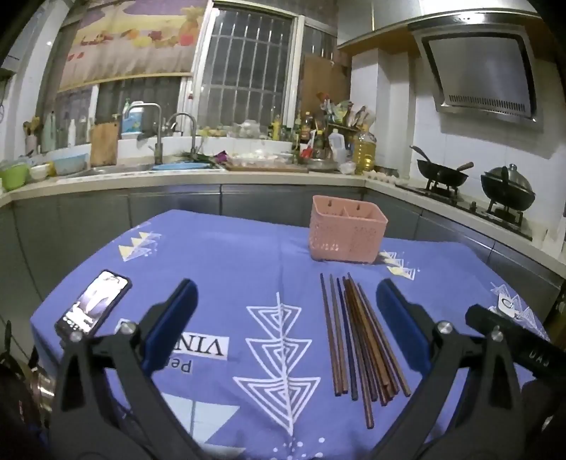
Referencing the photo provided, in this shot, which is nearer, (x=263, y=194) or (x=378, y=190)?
(x=263, y=194)

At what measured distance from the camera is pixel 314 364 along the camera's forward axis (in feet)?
0.751

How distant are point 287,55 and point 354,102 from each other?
0.676 m

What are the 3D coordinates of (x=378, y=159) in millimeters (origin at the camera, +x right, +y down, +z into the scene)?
(670, -473, 1451)

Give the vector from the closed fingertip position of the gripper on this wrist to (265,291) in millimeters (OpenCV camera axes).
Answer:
(-35, 76, 220)

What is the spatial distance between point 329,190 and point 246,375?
0.952 metres

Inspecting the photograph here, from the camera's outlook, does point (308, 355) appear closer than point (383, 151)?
Yes

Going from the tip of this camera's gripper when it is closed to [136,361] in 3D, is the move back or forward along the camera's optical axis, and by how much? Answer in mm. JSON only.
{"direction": "back", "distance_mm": 83}

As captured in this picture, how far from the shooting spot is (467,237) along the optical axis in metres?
0.629

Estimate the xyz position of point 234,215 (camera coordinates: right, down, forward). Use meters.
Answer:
(-0.215, -0.037, 0.890)

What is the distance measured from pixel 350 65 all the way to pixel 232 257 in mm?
1941

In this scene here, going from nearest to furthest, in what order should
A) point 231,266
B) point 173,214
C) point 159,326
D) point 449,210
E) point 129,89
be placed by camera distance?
point 159,326, point 231,266, point 173,214, point 449,210, point 129,89

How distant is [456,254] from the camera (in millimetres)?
562

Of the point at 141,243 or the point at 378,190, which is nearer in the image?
the point at 141,243

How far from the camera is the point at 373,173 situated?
4.017 feet

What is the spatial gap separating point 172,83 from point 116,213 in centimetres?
95.2

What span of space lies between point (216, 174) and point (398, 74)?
4.872 ft

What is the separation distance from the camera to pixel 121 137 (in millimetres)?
950

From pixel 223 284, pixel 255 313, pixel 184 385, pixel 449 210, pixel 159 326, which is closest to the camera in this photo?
pixel 159 326

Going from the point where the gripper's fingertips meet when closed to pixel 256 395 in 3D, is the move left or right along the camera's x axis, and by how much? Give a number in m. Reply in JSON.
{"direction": "left", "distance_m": 0.033}

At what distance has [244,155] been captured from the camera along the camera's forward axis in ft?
3.310

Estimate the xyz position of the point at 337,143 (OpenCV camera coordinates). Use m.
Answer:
(0.335, -0.528, 1.344)

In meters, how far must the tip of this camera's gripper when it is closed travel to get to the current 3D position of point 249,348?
0.172

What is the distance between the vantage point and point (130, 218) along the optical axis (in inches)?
27.46

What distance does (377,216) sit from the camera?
0.498m

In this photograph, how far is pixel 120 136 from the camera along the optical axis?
0.943 m

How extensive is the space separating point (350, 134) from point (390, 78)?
0.604 m
